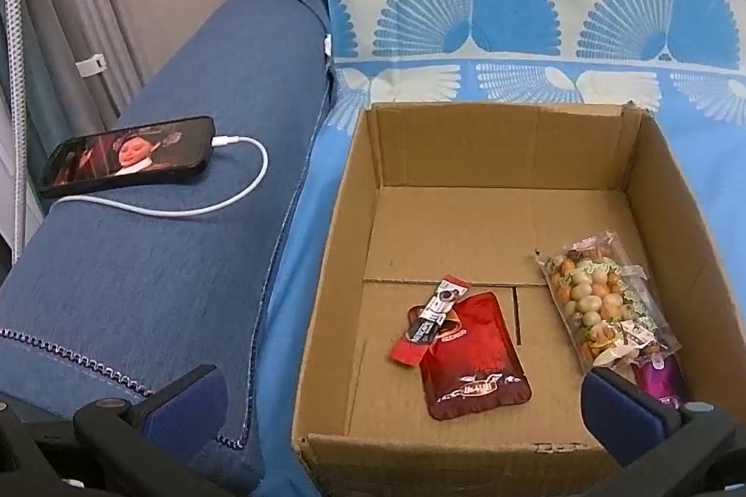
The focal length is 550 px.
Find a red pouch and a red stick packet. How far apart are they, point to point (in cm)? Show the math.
Red pouch: pixel (476, 361), depth ≈ 40.9 cm
Red stick packet: pixel (428, 319), depth ≈ 43.9 cm
Gap across the image ≈ 4.6 cm
Depth gap = 43.9 - 40.9 = 3.0 cm
Total distance = √(gap across the image² + depth gap²) = √(4.6² + 3.0²) = 5.5 cm
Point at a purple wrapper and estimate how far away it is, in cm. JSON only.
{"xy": [661, 378], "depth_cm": 38.0}
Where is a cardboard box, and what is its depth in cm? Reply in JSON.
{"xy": [452, 453], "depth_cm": 27.1}
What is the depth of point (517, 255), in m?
0.50
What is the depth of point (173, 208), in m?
0.39
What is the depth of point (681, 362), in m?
0.39
